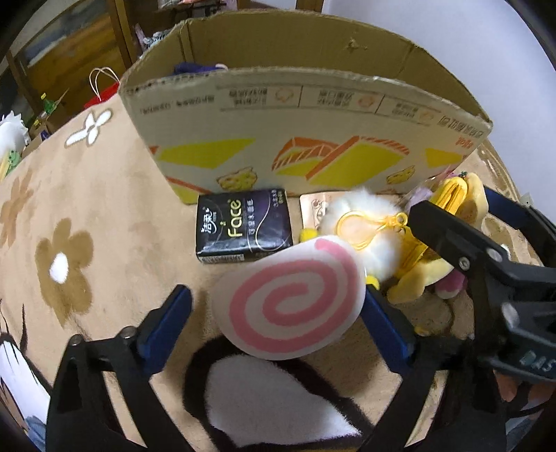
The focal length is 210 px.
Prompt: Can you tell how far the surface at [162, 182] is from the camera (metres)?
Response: 0.169m.

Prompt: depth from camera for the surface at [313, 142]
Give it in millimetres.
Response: Roughly 111mm.

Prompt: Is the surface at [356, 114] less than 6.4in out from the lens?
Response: Yes

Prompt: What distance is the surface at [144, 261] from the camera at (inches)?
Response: Depth: 5.6in.

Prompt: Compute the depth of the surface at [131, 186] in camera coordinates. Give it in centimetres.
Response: I'd say 16.7cm.

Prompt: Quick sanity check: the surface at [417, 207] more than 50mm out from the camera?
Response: Yes

